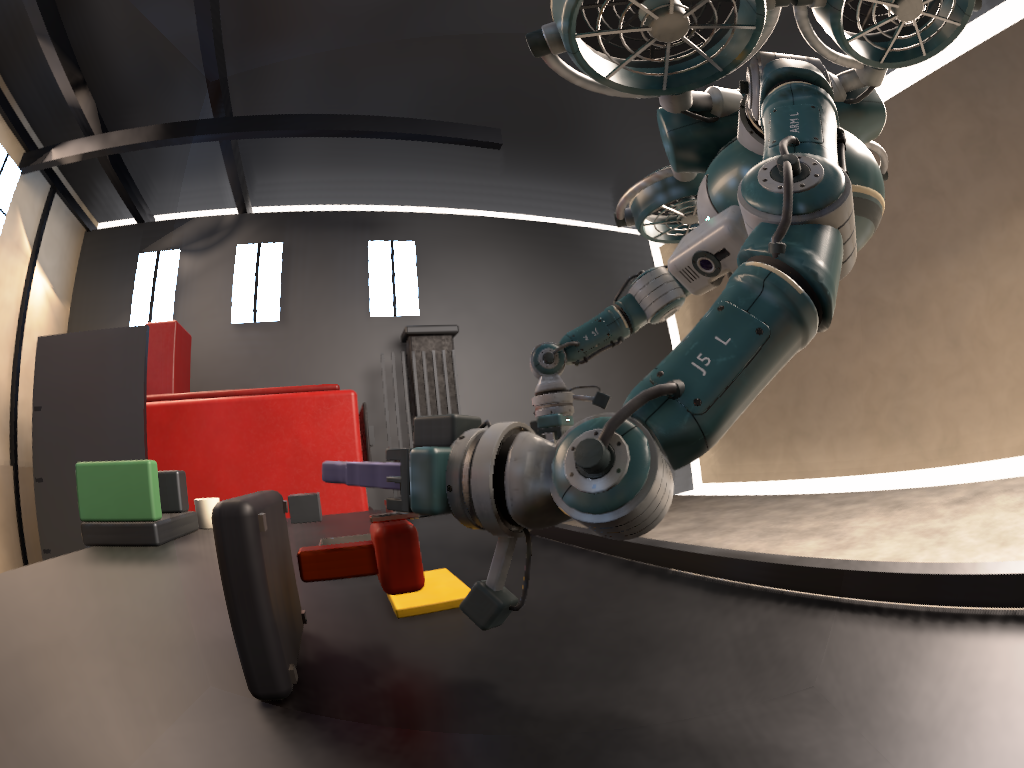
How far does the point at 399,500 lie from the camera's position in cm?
25.5

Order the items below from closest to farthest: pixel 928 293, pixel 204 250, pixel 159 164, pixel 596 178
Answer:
pixel 928 293, pixel 159 164, pixel 204 250, pixel 596 178

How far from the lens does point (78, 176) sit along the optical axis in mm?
2923

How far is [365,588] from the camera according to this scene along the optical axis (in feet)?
1.52

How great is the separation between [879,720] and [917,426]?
5274 millimetres

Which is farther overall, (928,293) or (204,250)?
(204,250)

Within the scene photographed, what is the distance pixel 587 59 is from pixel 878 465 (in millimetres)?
5440

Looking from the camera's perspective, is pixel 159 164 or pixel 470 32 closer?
pixel 470 32

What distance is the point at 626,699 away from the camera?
19.0 centimetres

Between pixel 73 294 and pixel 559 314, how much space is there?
6.27 meters

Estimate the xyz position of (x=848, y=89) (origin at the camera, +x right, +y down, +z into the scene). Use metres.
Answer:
(0.494, -0.432, 0.421)

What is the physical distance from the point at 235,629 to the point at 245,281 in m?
5.12

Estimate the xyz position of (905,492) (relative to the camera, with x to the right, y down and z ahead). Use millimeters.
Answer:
(3430, 946, 2746)

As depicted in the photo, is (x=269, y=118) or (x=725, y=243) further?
(x=269, y=118)

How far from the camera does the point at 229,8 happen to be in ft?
6.63

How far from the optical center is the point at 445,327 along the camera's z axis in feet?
15.61

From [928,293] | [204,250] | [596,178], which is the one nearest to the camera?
[928,293]

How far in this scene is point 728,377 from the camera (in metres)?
0.21

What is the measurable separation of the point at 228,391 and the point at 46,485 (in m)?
1.67

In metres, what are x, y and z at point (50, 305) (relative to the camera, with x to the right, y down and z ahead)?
(-5.008, -0.852, 2.930)

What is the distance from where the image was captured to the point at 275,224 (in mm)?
4542

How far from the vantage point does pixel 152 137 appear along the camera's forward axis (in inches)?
100.09

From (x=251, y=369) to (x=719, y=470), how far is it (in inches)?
252.74
